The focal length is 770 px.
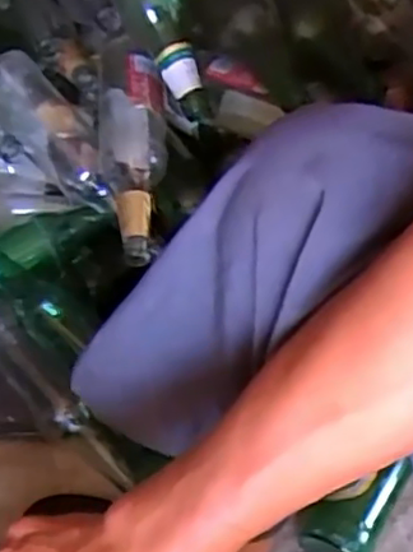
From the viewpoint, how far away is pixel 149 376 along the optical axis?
477 millimetres

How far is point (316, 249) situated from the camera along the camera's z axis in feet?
1.15

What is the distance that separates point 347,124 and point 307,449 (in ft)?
0.50

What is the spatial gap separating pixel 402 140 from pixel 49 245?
51.9 centimetres

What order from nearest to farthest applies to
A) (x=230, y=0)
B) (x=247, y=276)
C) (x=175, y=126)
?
1. (x=247, y=276)
2. (x=230, y=0)
3. (x=175, y=126)

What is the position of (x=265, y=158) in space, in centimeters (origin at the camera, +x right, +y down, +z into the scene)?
(2.7, -5.4, 37.3)

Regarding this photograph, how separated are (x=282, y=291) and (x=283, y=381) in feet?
0.16

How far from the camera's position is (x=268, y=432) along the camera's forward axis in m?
0.33

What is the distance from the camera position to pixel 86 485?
0.74 meters

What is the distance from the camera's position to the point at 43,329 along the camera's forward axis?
0.74m

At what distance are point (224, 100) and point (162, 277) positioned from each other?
42.3 centimetres

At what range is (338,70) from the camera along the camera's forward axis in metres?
0.77

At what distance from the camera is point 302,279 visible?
35.5 cm

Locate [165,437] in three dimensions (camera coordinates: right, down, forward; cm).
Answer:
(-2.8, 11.0, 51.3)

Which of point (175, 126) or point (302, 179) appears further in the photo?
point (175, 126)

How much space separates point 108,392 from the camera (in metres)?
0.51

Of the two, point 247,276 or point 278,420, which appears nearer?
point 278,420

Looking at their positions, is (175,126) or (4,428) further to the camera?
(175,126)

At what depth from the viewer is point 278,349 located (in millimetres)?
350

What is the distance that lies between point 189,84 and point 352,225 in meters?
0.45

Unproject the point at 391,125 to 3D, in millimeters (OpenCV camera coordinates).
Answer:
(85, -68, 374)

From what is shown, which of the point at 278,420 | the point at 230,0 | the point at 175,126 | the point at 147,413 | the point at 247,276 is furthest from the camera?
the point at 175,126

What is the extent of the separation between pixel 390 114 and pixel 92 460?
1.600ft
